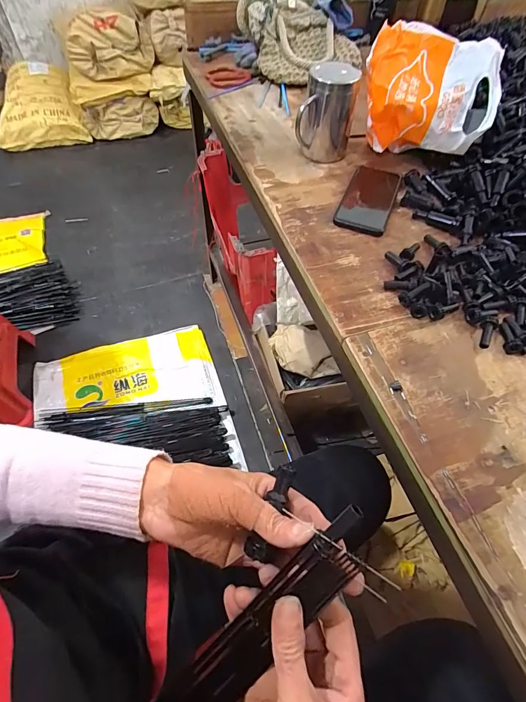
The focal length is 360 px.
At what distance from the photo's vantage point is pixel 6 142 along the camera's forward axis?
1814 millimetres

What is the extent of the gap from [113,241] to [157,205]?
26.2 cm

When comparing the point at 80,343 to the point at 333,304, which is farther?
the point at 80,343

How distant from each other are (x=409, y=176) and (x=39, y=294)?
124.4cm

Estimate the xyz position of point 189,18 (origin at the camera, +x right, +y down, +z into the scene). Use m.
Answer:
(-0.161, -0.725, 0.793)

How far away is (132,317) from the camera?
1.338 m

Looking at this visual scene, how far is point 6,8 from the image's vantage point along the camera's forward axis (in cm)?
177.9

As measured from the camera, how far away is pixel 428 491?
326 mm

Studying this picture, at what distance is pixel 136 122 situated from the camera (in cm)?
187.6

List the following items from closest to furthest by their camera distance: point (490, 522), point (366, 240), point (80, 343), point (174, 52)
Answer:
point (490, 522)
point (366, 240)
point (80, 343)
point (174, 52)

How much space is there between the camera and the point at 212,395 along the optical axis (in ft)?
3.806

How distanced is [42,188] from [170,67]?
0.838 metres

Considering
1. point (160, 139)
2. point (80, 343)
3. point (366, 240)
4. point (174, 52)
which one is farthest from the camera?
point (160, 139)

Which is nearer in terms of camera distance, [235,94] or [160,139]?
[235,94]

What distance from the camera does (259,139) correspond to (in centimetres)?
64.8

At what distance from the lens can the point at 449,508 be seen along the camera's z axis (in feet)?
1.028

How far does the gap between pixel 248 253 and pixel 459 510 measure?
67.1 cm

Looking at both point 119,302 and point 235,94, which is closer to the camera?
point 235,94

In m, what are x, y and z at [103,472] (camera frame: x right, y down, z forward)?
(-0.124, 0.094, 0.283)

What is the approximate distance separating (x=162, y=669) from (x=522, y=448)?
389mm

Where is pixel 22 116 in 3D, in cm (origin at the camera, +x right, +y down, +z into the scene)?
(-117.9, -115.0, 178.5)

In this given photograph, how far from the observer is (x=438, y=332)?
41.9cm

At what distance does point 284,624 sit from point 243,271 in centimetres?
83.3
